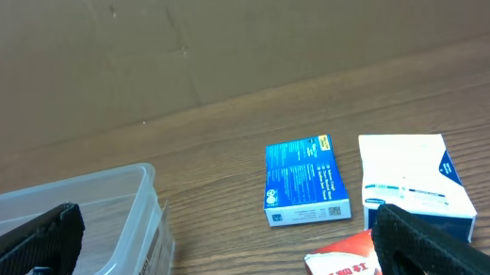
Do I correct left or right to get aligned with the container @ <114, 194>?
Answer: Left
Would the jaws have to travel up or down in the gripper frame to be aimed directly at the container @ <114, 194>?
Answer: Down
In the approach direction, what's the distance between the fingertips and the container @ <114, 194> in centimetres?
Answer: 18.0 cm
